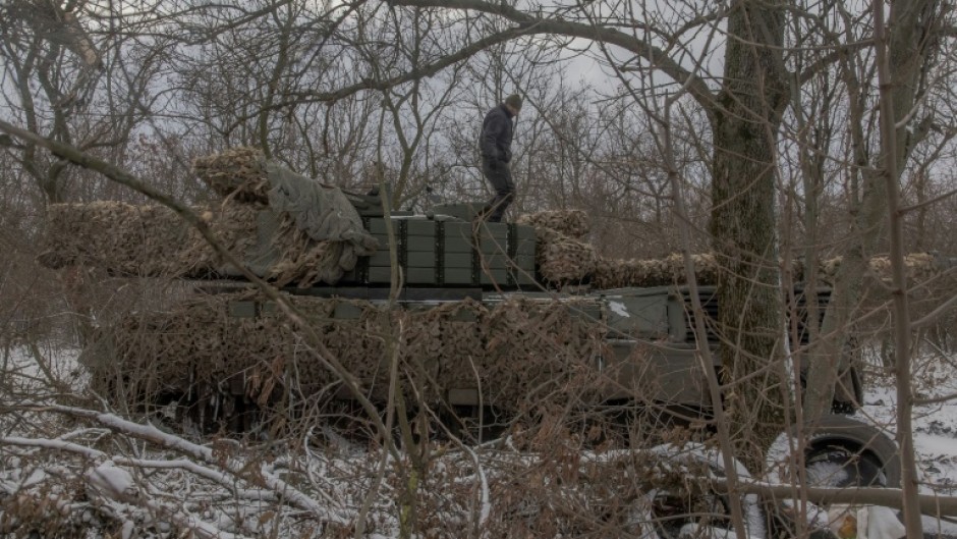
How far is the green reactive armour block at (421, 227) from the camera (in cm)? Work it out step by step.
Opposite edges: (407, 226), (435, 227)
True span ≈ 28.5 cm
Span in the image = √((435 - 407)² + (227 - 226)²) = 28 px
Focal length ≈ 910 px
Distance = focal length · true span / span in the image = 910 · 28.5 / 28 = 926.2 cm
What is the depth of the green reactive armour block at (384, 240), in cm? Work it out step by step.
Opposite edges: (372, 236), (400, 236)
True span ≈ 28.6 cm
Span in the image = 400 - 372 = 28 px
Distance = focal length · true span / span in the image = 910 · 28.6 / 28 = 929.5 cm
